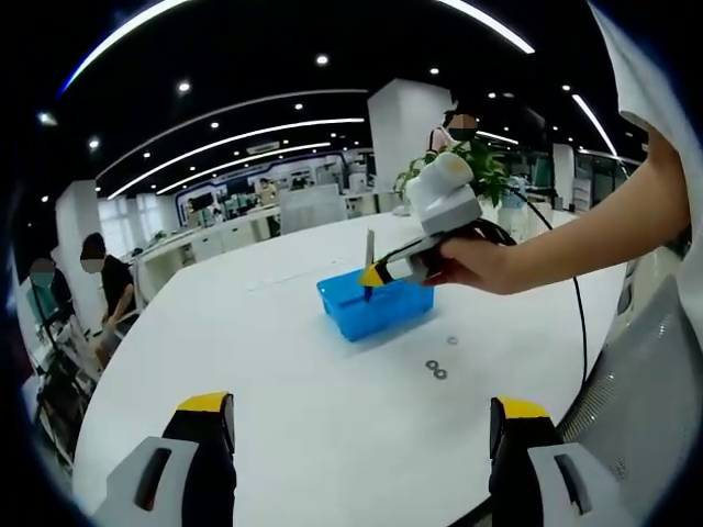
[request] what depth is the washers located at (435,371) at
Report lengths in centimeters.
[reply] 25.6
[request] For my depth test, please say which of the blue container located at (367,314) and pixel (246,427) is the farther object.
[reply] blue container located at (367,314)
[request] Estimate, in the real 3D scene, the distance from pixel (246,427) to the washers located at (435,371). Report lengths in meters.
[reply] 0.233
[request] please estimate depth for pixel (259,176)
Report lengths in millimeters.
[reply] 4439
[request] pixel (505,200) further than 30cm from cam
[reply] yes
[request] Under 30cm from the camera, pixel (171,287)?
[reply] no
